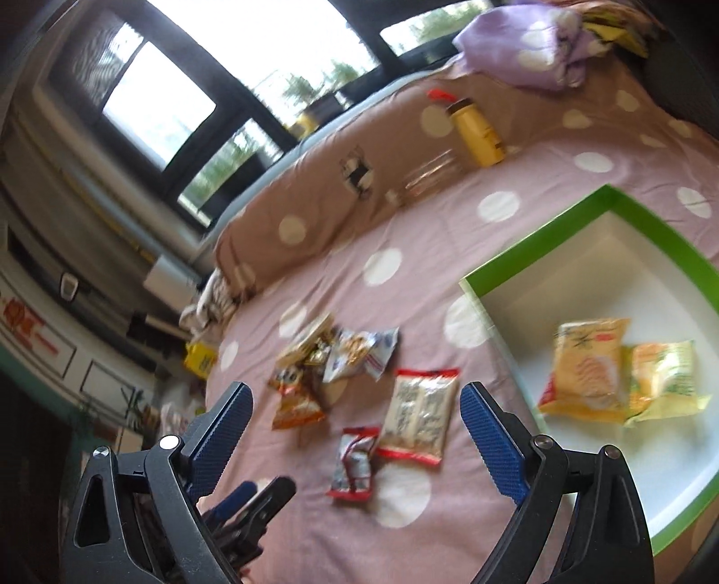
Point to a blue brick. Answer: not in frame
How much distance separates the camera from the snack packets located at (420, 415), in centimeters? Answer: 25.4 centimeters
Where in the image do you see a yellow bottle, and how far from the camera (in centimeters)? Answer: (478, 133), 41.3 centimeters
